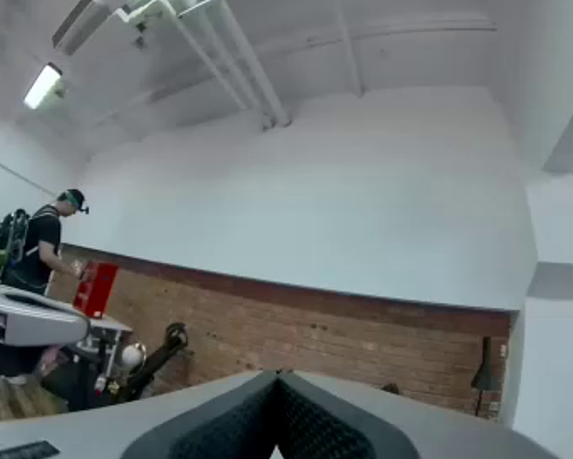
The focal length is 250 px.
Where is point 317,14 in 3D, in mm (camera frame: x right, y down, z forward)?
(223, -1559, 1526)

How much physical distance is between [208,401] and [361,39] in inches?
86.76

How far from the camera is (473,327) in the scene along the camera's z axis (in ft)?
3.762

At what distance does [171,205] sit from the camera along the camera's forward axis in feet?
7.618

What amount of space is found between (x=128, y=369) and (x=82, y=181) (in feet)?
12.726

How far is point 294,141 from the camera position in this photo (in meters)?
2.032

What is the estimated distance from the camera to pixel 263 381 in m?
0.092

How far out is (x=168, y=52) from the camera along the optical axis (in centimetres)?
191.7

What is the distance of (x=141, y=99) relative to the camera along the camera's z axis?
2.494 meters

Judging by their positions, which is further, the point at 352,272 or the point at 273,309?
the point at 273,309

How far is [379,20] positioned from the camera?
1457 millimetres

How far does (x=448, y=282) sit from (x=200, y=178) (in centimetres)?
214.7

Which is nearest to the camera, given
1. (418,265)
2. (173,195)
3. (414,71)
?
(418,265)

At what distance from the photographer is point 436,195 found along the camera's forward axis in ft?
4.585

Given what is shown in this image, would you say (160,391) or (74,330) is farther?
(160,391)

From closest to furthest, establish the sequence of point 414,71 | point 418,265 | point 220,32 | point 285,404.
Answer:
1. point 285,404
2. point 418,265
3. point 220,32
4. point 414,71

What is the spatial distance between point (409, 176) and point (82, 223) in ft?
13.282

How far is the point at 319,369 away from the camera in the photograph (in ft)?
4.528

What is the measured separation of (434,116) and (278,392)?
82.28 inches

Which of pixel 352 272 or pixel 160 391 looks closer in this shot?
pixel 352 272

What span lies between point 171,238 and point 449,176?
219.8cm

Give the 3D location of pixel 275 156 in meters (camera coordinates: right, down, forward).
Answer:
(-0.089, -0.598, 2.036)

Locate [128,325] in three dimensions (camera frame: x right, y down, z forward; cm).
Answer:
(-156.3, 93.4, 214.5)
